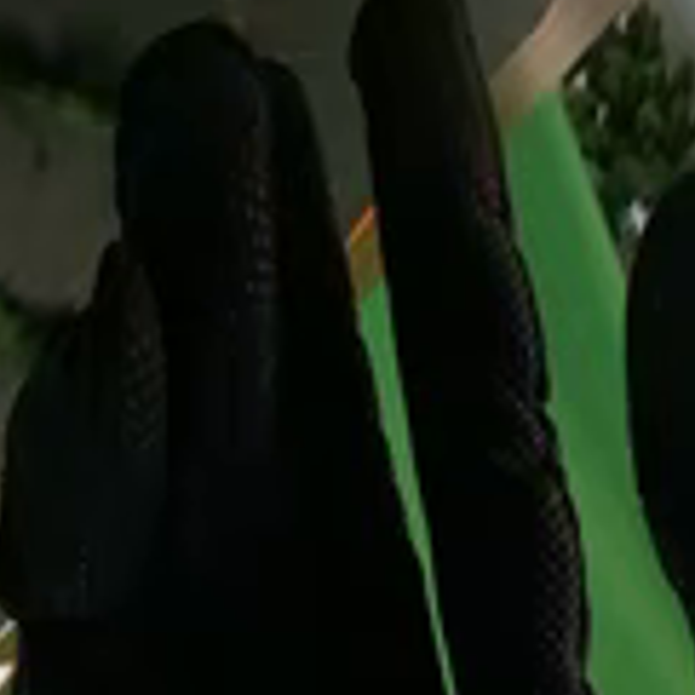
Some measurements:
If you measured straight from pixel column 37, row 117 to pixel column 14, row 77 with a ruler, what would you get? (in inches)
0.5
If you measured straight from pixel column 94, row 117 to pixel column 25, row 71 with a ruler, what would you get? (in inches)
1.0
If you measured straight from pixel column 83, row 14 to pixel column 163, row 2 with a ruler, what would you get? (in inches)
0.9
Distance of pixel column 14, row 77 from the lens? (in inches)
5.9
